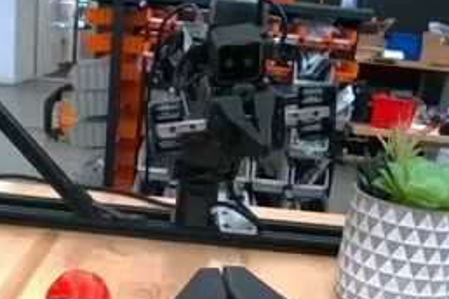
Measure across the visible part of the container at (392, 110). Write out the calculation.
Actual size ~ 17.7 cm
Edge pixels: (371, 111), (416, 111)
Size in pixels = 416 - 371 = 45 px
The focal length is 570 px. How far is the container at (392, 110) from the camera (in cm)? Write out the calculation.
Distance from the camera = focal length * actual size / size in pixels = 570 * 17.7 / 45 = 224.2 cm
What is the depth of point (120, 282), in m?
0.627
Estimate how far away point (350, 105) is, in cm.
229.5
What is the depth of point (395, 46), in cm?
370.8
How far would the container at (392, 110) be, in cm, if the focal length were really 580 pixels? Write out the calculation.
Distance from the camera = focal length * actual size / size in pixels = 580 * 17.7 / 45 = 228.1 cm
